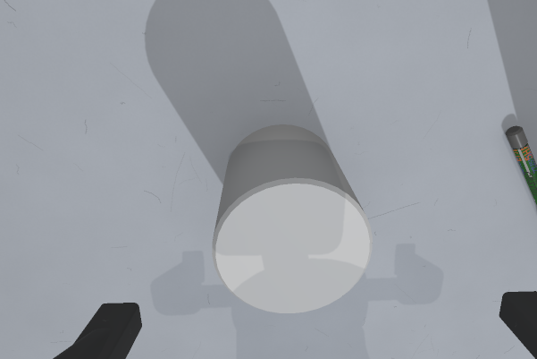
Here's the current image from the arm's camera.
The separation between the fingertips and the cylinder measures 0.029 m.
The planar move that aligns the end effector with the spot at (x=521, y=122) is 0.104 m to the right and 0.036 m up.
Looking down the gripper's axis, the fingertips are behind the spot at (x=521, y=122) by 0.090 m.
